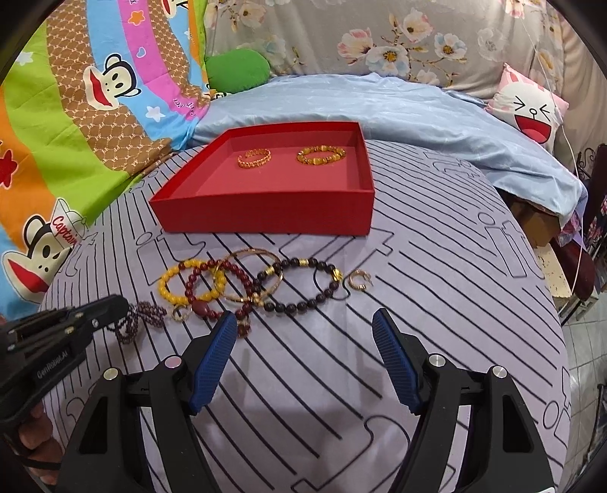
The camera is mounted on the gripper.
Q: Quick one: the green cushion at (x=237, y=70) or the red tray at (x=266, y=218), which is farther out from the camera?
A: the green cushion
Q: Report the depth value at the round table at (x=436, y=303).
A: ~6.5 inches
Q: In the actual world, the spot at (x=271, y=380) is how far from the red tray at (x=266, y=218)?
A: ~5.7 inches
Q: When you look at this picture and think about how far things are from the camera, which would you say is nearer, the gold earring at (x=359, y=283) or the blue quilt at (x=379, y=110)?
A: the gold earring
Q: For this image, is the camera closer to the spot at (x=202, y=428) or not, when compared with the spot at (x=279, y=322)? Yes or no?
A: yes
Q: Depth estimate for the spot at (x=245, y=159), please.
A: ~14.7 inches
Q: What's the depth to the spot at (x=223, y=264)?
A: ~8.2 inches
